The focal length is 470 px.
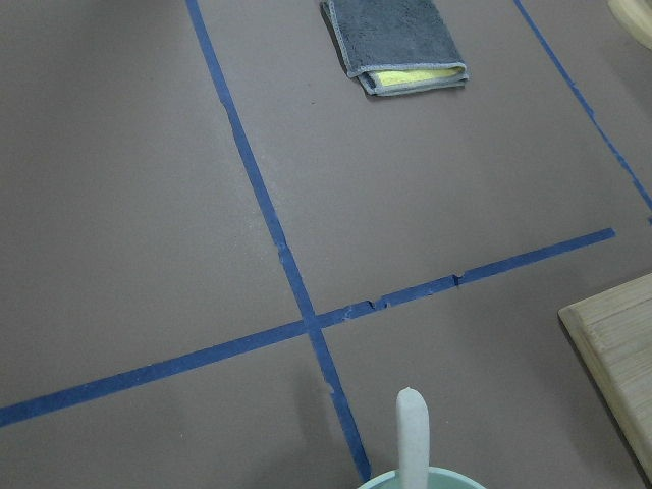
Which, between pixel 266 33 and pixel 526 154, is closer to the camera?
pixel 266 33

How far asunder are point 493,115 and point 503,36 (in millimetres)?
131

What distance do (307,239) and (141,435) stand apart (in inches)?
6.55

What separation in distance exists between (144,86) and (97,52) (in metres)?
0.046

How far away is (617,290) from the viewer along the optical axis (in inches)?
15.72

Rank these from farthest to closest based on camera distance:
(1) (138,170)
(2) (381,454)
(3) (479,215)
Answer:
(3) (479,215) > (1) (138,170) > (2) (381,454)

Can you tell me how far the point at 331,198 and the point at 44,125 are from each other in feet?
0.690

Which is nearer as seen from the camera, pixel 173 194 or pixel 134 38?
pixel 173 194

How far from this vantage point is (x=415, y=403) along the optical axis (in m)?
0.246

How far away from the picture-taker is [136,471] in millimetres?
258

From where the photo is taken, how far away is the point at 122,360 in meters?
0.280

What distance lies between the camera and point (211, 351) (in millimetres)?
297

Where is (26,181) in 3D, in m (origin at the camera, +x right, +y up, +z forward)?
(-0.196, 0.043, 0.309)

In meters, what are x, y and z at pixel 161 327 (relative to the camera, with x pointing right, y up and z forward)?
(-0.102, -0.050, 0.294)

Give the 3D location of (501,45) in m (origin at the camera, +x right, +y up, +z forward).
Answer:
(0.196, 0.226, 0.529)

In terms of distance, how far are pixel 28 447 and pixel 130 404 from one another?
0.053 metres

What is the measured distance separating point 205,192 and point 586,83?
46.4cm

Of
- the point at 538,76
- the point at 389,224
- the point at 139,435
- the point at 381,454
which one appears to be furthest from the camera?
the point at 538,76

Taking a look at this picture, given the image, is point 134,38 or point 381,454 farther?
point 134,38

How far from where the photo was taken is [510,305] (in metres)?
0.380

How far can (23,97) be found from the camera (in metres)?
0.334

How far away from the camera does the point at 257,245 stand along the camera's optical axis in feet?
1.106

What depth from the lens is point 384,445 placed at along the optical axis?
303mm
